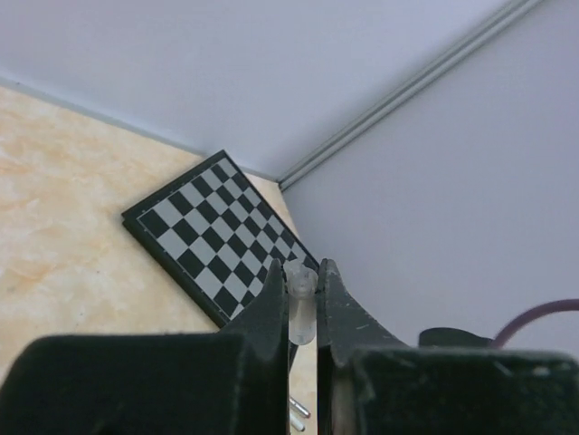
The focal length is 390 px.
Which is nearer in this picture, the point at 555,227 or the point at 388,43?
the point at 555,227

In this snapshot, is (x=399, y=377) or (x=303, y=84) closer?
(x=399, y=377)

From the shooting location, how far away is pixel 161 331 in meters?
0.466

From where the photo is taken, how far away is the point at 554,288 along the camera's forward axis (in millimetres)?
626

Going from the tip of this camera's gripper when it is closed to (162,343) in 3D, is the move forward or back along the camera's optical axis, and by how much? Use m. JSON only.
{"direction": "back", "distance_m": 0.113}

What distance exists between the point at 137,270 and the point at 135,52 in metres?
0.291

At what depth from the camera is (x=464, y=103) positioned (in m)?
0.755

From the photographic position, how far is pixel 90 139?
0.544 m

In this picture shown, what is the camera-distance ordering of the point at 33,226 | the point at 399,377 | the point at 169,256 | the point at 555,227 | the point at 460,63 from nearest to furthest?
the point at 399,377, the point at 33,226, the point at 169,256, the point at 555,227, the point at 460,63

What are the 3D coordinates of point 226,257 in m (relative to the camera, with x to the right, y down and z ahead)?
(-0.094, 0.061, 0.597)

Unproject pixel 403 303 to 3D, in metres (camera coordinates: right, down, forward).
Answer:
(0.228, 0.170, 0.768)

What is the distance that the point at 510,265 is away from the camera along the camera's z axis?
668mm

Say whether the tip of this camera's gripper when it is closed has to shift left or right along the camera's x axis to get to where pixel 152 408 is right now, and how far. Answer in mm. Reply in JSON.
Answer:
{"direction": "left", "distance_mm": 18}

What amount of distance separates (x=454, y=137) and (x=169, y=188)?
545 mm

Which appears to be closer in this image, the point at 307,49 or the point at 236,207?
the point at 307,49

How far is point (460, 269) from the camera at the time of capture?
716mm

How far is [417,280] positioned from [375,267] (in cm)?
9.1

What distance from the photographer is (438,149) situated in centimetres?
77.2

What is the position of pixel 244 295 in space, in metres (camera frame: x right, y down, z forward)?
(-0.065, 0.116, 0.582)

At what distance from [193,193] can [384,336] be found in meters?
0.573

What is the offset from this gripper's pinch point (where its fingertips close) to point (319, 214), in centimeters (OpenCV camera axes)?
(6.5, -2.7, 76.3)

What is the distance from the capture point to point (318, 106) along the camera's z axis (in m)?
0.779

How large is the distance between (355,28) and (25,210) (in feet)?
1.760

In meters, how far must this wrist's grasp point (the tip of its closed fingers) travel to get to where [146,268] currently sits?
0.397

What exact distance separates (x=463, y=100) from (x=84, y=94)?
2.187 ft

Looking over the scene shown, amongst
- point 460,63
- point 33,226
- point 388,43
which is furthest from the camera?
point 460,63

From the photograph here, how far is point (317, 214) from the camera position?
3.007 feet
